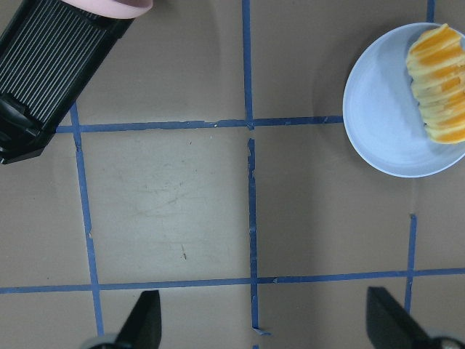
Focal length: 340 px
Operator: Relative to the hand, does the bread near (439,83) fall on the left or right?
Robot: right
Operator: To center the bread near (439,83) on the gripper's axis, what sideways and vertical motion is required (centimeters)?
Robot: 23.8 cm right / 14.2 cm up
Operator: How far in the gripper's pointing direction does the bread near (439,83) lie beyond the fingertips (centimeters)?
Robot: approx. 27.3 cm
